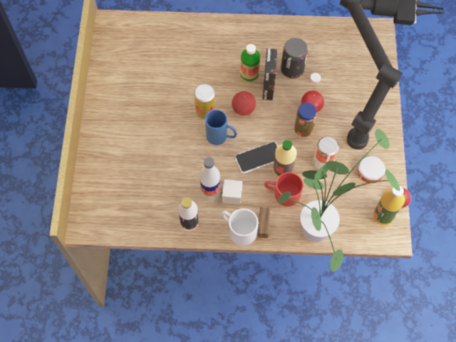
Input: Looking at this photo, what's the depth of the box seen at column 269, row 74, in meters? Answer in a sentence.
Output: I'd estimate 2.23m.
Input: Is distance camera to the phone seen at column 256, row 157 smaller than 1.2m? Return a boolean.
Output: False
Input: Tell me the distance between the camera and the bottle seen at column 284, row 158. (in meters) Answer in a sentence.
Output: I'd say 2.14m.
Input: Give the depth of the can seen at column 325, row 151 relative to the camera. (in meters) Tell me briefly.
Output: Close to 2.17m.
Input: Estimate how far the phone seen at column 256, row 157 lies from the box seen at column 269, row 74 in the physical scene. (in meters) Tell me briefly.
Output: Estimated: 0.27m.
Input: Report the depth value at the point at column 139, row 63. (in meters) Tell me briefly.
Output: Maybe 2.44m.
